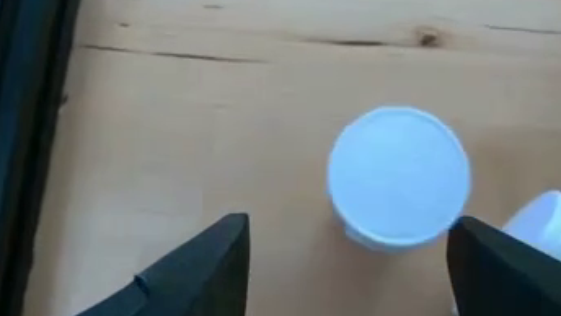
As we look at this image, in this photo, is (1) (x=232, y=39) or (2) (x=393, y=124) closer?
(2) (x=393, y=124)

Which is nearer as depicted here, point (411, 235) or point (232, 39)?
point (411, 235)

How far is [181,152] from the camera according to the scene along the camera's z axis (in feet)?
0.543

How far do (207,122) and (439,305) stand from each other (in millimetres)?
88

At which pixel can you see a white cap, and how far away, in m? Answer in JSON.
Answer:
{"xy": [400, 175], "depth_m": 0.096}

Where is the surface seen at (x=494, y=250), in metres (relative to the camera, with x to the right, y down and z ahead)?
(0.035, 0.015, 0.085)

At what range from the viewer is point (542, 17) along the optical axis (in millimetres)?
161

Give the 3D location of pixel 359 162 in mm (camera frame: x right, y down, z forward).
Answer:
(15, 1, 97)

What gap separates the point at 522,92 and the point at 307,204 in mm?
74

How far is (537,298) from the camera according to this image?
0.071 meters

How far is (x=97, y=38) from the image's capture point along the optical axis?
0.577 ft

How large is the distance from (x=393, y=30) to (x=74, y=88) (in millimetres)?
104

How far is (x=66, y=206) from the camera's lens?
0.547 feet

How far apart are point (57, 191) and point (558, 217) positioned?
14.1 cm

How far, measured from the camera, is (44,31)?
16.5 cm

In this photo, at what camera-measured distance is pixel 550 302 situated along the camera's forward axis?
0.068m

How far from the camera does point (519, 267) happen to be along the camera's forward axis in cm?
7.8

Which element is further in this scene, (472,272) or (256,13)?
(256,13)
